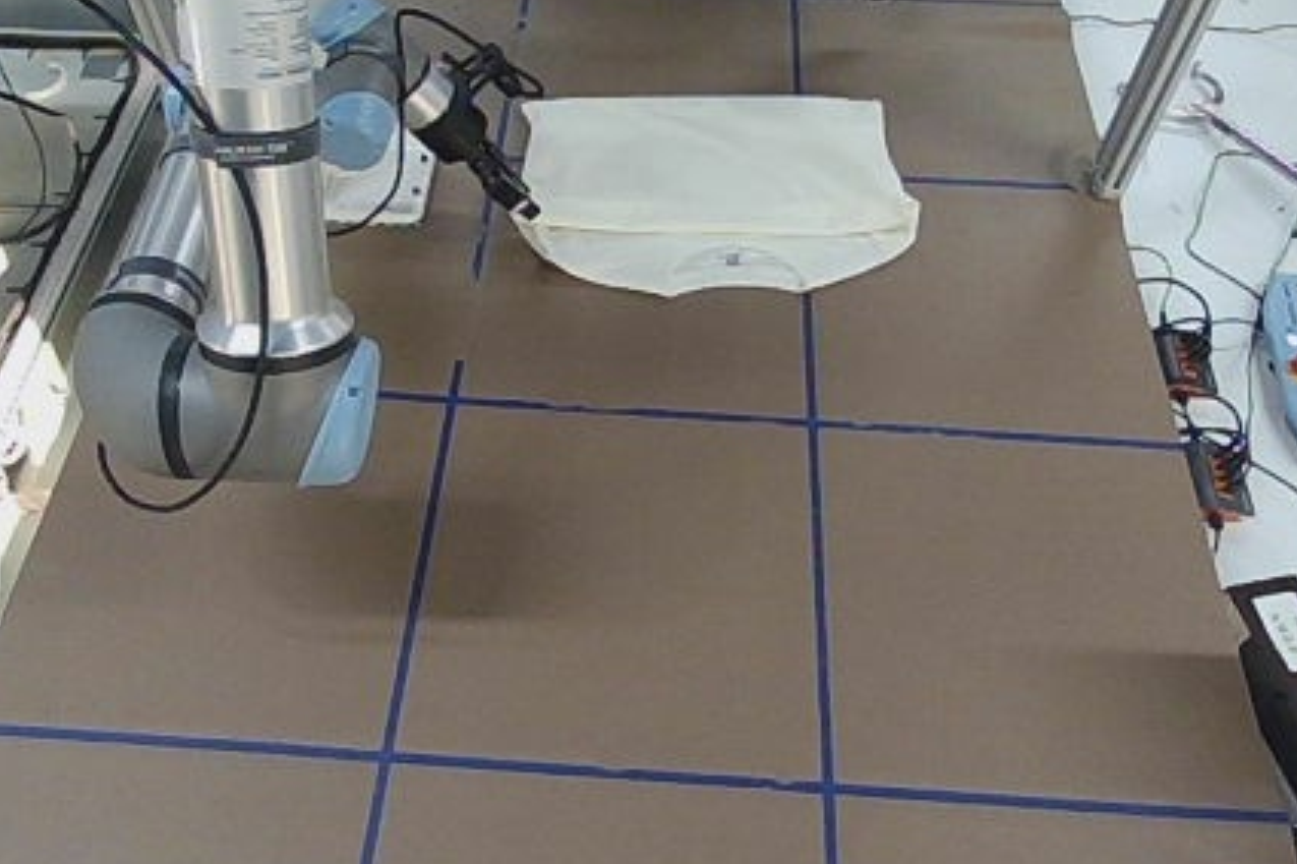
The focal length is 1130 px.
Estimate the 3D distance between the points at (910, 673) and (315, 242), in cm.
66.7
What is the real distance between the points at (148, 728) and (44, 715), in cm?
9.9
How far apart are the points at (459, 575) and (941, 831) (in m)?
0.51
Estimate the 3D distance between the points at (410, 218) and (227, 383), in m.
0.63
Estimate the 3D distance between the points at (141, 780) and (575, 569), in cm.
43.9
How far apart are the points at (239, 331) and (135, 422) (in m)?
0.11
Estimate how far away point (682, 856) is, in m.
0.97
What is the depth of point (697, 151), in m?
1.47
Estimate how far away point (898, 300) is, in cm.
134.0
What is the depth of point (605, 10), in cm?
167.3
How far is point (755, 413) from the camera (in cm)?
124.2
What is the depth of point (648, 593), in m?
1.11
